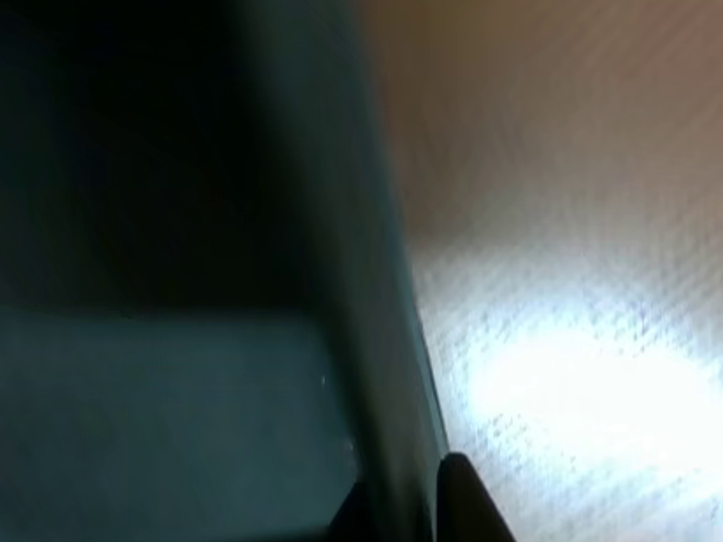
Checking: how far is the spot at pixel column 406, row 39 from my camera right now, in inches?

4.9

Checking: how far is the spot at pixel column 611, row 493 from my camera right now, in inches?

5.8

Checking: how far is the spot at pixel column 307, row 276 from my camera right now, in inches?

5.6

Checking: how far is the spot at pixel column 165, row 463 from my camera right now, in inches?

6.1

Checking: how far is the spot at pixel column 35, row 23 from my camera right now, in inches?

5.1

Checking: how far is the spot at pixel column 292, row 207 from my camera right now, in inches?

5.4

